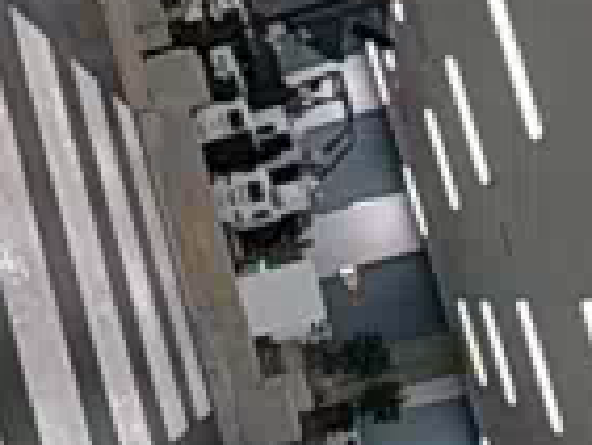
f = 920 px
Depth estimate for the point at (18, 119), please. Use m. approx. 3.802 meters
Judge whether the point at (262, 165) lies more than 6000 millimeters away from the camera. yes
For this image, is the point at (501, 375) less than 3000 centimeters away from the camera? yes
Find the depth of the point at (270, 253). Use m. approx. 9.989 meters
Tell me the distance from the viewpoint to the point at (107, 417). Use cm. approx. 389.4 centimeters
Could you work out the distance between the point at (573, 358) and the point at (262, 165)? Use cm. approx. 369.8 centimeters
